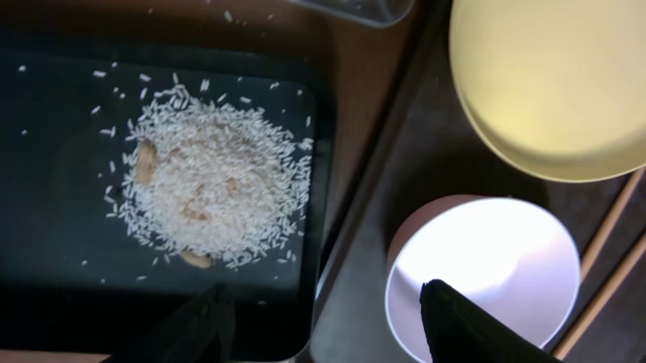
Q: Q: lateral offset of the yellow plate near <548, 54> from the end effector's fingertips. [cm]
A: Measured sideways from the fingers, the position of the yellow plate near <548, 54> is 14cm right.
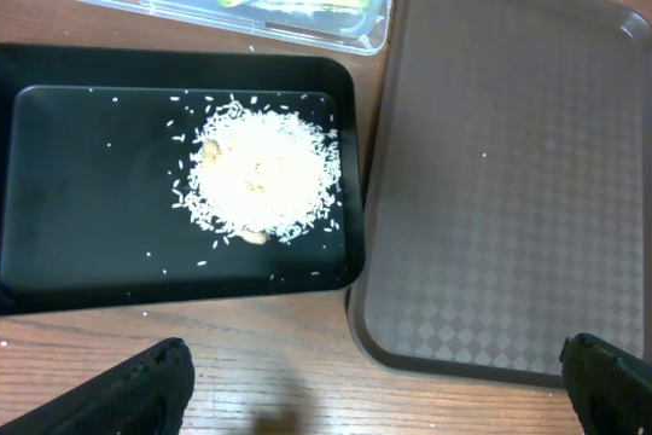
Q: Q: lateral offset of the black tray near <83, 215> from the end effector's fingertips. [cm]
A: Measured sideways from the fingers, the position of the black tray near <83, 215> is 22cm left.
